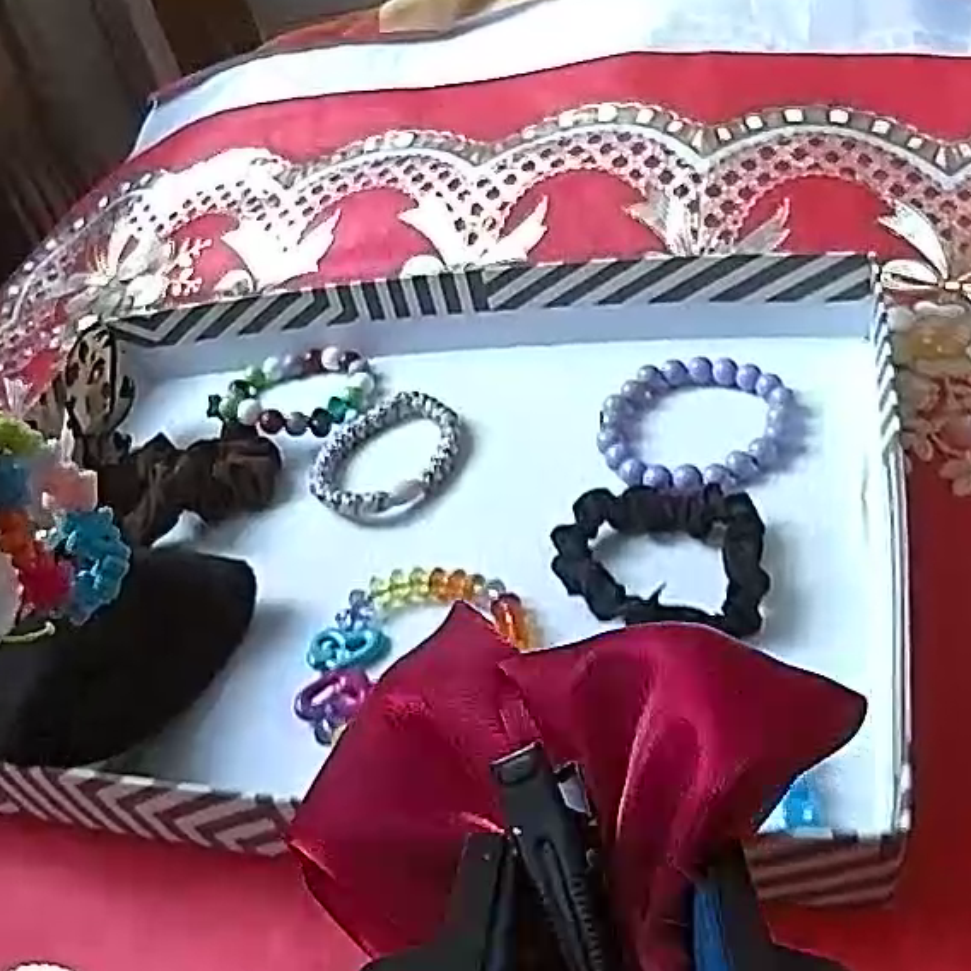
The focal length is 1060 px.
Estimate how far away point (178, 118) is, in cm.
57.3
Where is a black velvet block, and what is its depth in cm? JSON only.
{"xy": [72, 698], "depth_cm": 26.8}
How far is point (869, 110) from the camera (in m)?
0.43
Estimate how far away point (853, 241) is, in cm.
41.2
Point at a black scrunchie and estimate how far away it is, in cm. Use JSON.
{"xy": [727, 520], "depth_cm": 30.8}
